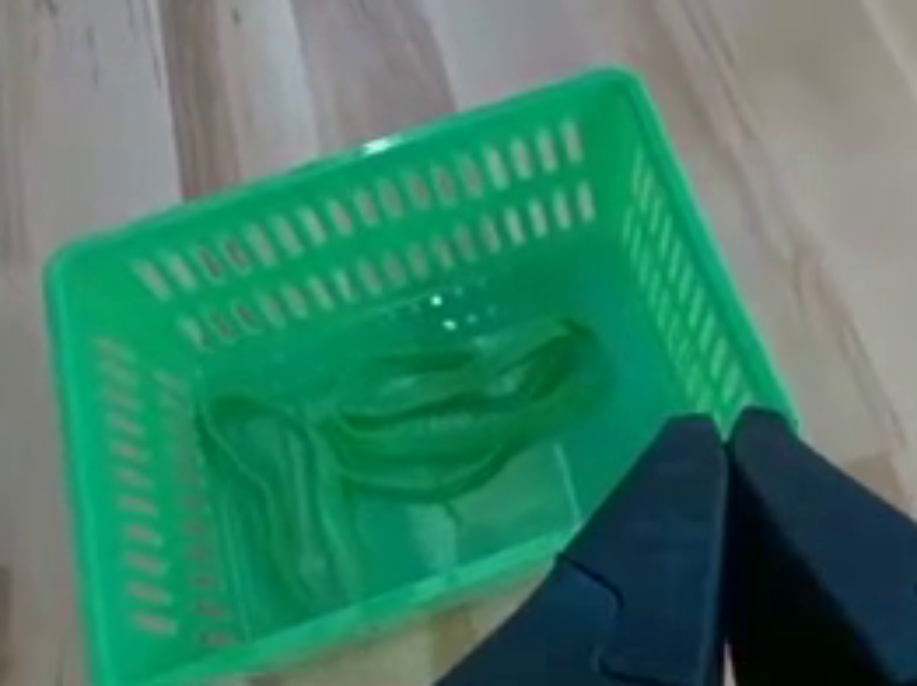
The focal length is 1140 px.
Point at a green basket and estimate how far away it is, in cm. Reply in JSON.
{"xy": [498, 218], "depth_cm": 31.0}
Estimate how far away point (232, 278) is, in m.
0.29
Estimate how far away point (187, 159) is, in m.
0.35
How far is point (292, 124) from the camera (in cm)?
35.8
